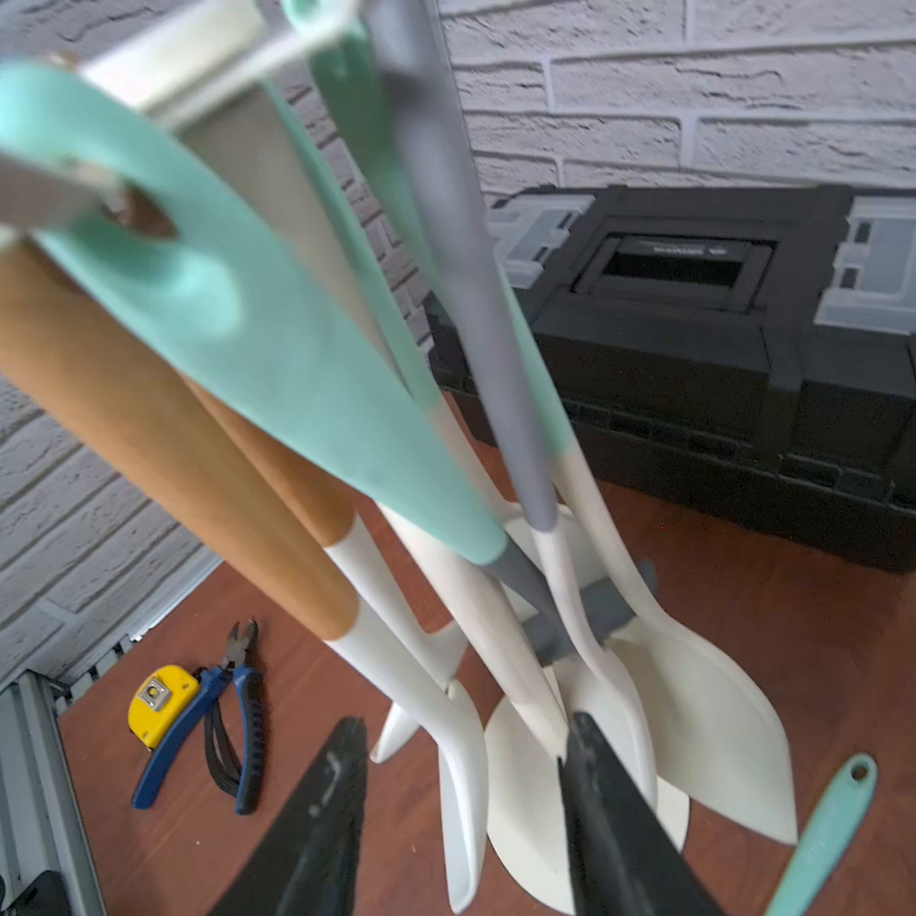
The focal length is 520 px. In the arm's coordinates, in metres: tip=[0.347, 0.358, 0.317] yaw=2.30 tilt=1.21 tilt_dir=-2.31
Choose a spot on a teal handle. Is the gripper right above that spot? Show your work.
Teal handle: at (842, 807)
Going straight down, the gripper lands at: (599, 891)
Gap right in the picture ≈ 0.146 m
Gap up in the picture ≈ 0.034 m
Picture right, in the arm's axes = (cos(yaw), sin(yaw)) = (cos(2.30), sin(2.30)) = (-0.666, 0.746)
Picture up, in the arm's axes = (-sin(yaw), cos(yaw)) = (-0.746, -0.666)
Move = gap right × picture right + gap up × picture up = 0.146 × (-0.666, 0.746) + 0.034 × (-0.746, -0.666) = (-0.123, 0.086) m
New position = tip + move = (0.347, 0.358) + (-0.123, 0.086) = (0.224, 0.444) m
Distance to move = √((-0.123)² + 0.086²) = 0.150 m
Lined up (within 0.02 m)? 0.150 ≥ 0.02, so no
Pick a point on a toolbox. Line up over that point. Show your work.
Toolbox: at (796, 347)
Going straight down, the gripper lands at: (599, 891)
Gap right in the picture ≈ 0.161 m
Gap up in the picture ≈ 0.219 m
Picture right, in the arm's axes = (cos(yaw), sin(yaw)) = (cos(2.30), sin(2.30)) = (-0.666, 0.746)
Picture up, in the arm's axes = (-sin(yaw), cos(yaw)) = (-0.746, -0.666)
Move = gap right × picture right + gap up × picture up = 0.161 × (-0.666, 0.746) + 0.219 × (-0.746, -0.666) = (-0.271, -0.026) m
New position = tip + move = (0.347, 0.358) + (-0.271, -0.026) = (0.076, 0.332) m
Distance to move = √((-0.271)² + (-0.026)²) = 0.272 m
Lined up to begin with (within 0.02 m)? 0.272 ≥ 0.02, so no
